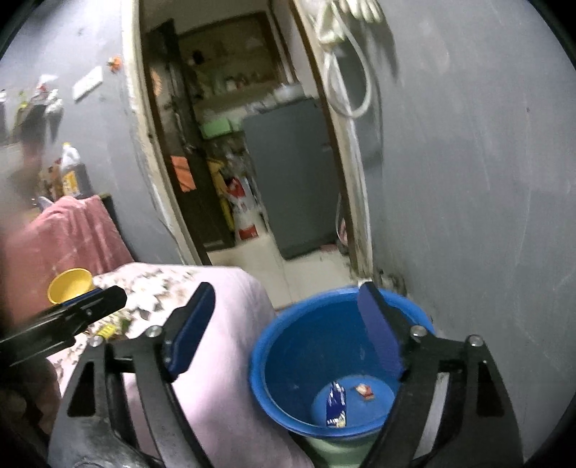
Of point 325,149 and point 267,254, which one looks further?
point 267,254

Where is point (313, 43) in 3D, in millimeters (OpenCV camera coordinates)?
(113, -704, 613)

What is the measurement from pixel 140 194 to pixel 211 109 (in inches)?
56.32

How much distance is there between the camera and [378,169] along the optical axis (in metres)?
0.782

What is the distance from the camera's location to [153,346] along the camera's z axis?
6.3 centimetres

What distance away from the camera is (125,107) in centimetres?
58.0

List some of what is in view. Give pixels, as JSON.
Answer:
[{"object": "pink cloth", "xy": [65, 234]}]

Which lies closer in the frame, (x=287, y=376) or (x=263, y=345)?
(x=263, y=345)

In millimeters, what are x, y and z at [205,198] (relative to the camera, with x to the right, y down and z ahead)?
(-581, -225, 1556)

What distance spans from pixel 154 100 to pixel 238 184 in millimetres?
1016

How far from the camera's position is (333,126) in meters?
0.772

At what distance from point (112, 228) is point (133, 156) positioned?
0.911 ft

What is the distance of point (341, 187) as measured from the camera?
90.5 cm

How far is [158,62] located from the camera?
1.110 metres

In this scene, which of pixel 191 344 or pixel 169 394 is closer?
pixel 169 394

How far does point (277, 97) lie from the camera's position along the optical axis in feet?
3.757

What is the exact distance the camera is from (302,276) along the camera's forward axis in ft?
3.831

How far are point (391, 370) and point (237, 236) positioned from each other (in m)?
1.757
